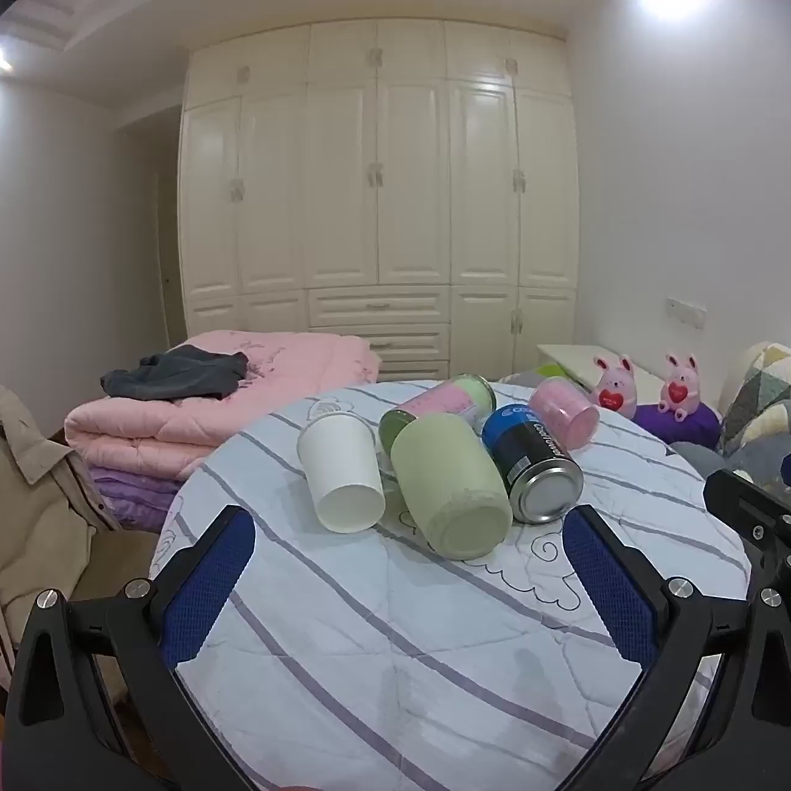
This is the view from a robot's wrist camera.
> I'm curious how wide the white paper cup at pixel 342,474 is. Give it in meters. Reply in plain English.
The physical width of the white paper cup at pixel 342,474 comes out to 0.058 meters.
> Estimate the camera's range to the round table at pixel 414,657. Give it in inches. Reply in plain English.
From the lens, the round table at pixel 414,657 is about 6.9 inches away.
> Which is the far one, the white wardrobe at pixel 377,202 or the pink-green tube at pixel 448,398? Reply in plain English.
Comparing the pink-green tube at pixel 448,398 and the white wardrobe at pixel 377,202, the more distant object is the white wardrobe.
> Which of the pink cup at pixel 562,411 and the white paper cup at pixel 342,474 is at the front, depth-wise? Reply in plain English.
Comparing the pink cup at pixel 562,411 with the white paper cup at pixel 342,474, the nearer to the camera is the white paper cup.
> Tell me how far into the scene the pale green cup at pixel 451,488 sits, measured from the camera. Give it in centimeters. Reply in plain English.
Looking through the camera, the pale green cup at pixel 451,488 is about 24.2 centimeters away.
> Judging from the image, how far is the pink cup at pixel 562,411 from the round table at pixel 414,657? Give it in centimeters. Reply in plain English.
The direct distance between the pink cup at pixel 562,411 and the round table at pixel 414,657 works out to 29.7 centimeters.
